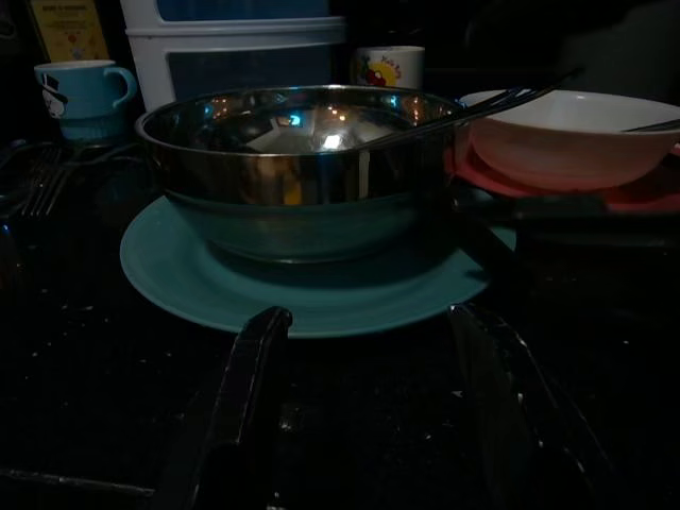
- spatial distance point x=189, y=455 to point x=597, y=287 (millimeters): 212
- point x=206, y=395 camera range (millimeters): 74
- farther from lens, point x=357, y=293 or point x=627, y=177: point x=627, y=177
- point x=597, y=287/point x=189, y=455 farther from lens: point x=597, y=287
- point x=269, y=276 z distance from camera (millimeters): 226
- point x=332, y=166 z distance from camera (millimeters): 170
- distance from point x=206, y=395 to point x=357, y=293 (millimeters): 139
- estimated 3D distance, point x=332, y=166 to point x=269, y=276 (millimeters): 81
